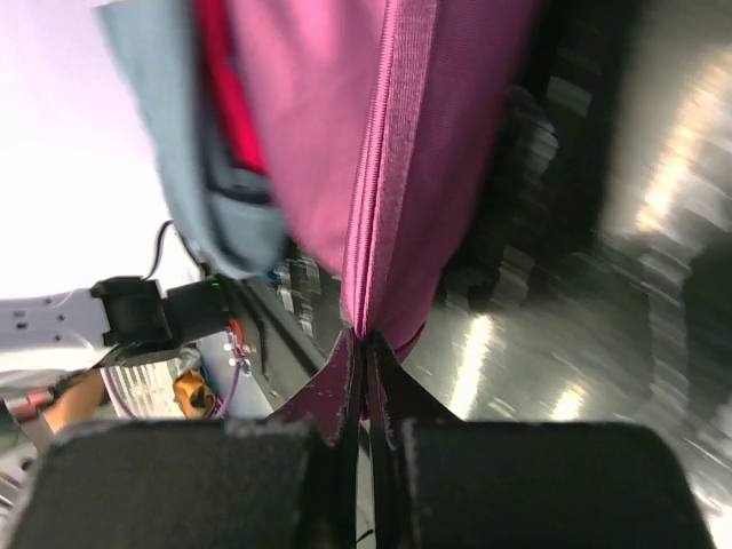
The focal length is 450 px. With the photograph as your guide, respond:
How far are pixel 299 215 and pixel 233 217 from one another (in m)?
0.07

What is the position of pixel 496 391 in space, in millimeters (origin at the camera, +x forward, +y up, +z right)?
(182, -46, 52)

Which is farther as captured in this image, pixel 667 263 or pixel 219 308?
pixel 219 308

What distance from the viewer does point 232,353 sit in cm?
56.5

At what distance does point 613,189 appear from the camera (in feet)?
0.39

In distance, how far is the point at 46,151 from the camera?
60.2cm

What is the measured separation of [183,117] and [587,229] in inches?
9.79

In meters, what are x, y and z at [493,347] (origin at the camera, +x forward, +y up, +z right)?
(0.177, -0.027, 0.049)

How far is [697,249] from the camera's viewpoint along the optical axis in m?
0.11

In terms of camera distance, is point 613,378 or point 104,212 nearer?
point 613,378

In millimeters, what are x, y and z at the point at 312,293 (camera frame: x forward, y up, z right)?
(322, -10, -41)

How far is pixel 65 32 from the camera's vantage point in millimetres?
548

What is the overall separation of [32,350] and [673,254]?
44.0 centimetres

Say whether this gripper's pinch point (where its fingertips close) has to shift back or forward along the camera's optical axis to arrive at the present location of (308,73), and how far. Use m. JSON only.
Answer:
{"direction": "forward", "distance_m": 0.060}

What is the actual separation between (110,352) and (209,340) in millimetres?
311

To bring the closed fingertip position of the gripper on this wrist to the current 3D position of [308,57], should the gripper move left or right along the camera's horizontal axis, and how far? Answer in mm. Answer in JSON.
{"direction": "left", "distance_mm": 27}

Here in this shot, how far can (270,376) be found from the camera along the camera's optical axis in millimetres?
468

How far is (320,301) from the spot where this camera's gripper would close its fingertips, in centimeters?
16.7

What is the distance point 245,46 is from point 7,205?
56.5 cm

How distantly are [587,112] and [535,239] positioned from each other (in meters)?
0.04

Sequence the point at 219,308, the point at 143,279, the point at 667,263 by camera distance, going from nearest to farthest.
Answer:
the point at 667,263, the point at 143,279, the point at 219,308

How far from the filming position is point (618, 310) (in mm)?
128

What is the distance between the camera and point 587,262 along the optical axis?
0.13m

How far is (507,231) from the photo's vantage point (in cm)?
15.5

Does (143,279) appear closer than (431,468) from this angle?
No

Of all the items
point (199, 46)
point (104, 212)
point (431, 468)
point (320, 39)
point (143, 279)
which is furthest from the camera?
point (104, 212)

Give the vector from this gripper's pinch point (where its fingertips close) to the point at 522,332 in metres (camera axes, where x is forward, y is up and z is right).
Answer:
(0.012, 0.000, 0.056)
